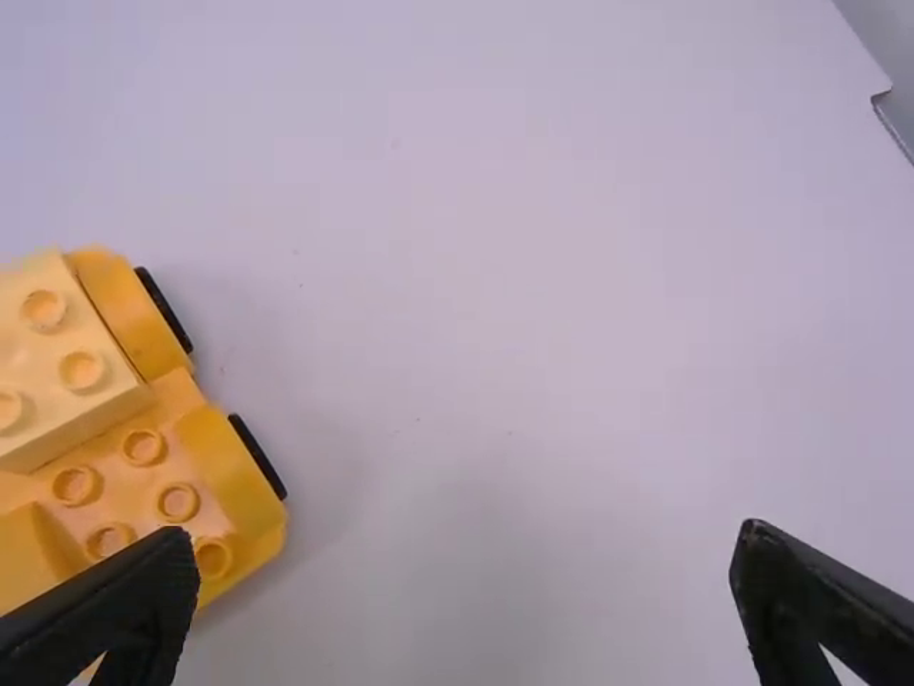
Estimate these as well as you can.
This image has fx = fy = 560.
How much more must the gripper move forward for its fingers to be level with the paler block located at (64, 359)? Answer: roughly 3.4 centimeters
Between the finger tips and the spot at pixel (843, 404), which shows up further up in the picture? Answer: the spot at pixel (843, 404)
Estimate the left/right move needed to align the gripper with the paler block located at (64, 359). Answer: left 8.4 centimeters
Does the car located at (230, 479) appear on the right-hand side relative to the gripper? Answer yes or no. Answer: no
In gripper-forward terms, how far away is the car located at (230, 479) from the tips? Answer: roughly 3.2 centimeters
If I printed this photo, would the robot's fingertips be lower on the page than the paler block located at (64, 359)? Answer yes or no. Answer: yes
